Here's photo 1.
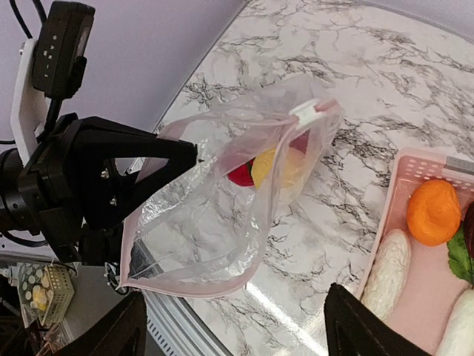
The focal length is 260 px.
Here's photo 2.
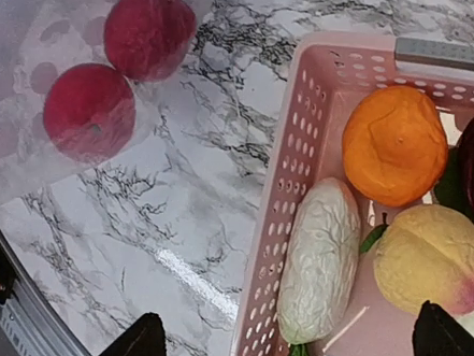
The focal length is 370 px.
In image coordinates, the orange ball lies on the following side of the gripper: right.
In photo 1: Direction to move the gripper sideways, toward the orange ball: right.
